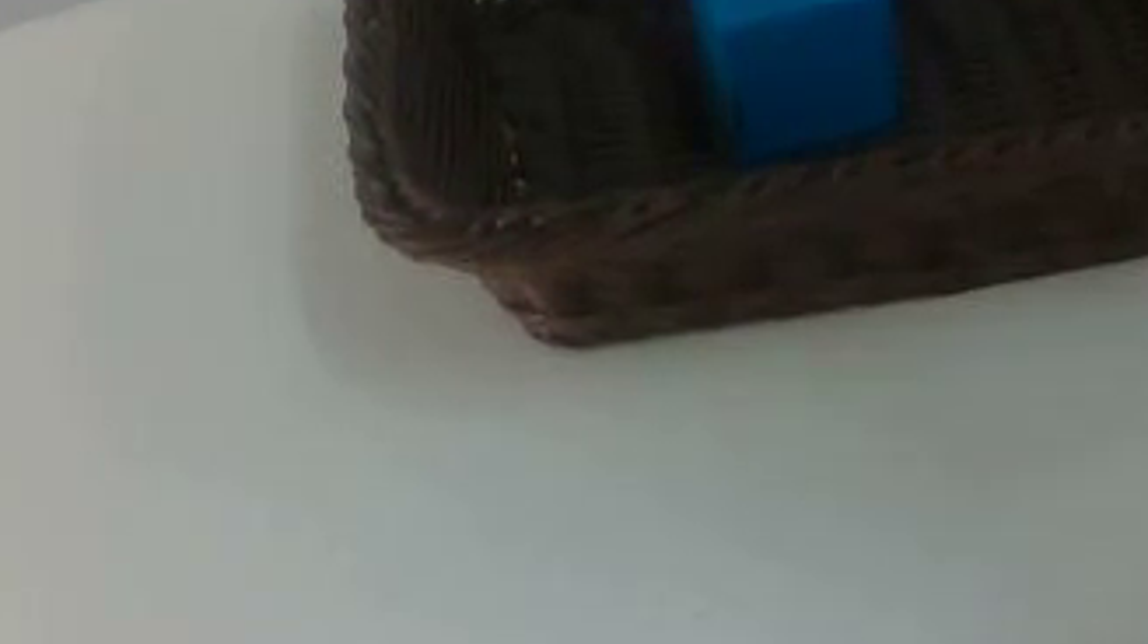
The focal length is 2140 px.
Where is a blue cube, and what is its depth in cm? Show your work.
Position in the image: (796, 26)
Endpoints: (699, 48), (894, 6)
Size in pixels = √((894 − 699)² + (48 − 6)²) = 199 px
Actual size ≈ 5.5 cm
Distance = focal length × actual size ÷ size in pixels = 2140 × 5.5 ÷ 199 = 59.1 cm
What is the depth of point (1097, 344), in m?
0.58
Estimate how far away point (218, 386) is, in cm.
60.7
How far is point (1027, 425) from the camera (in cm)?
56.6
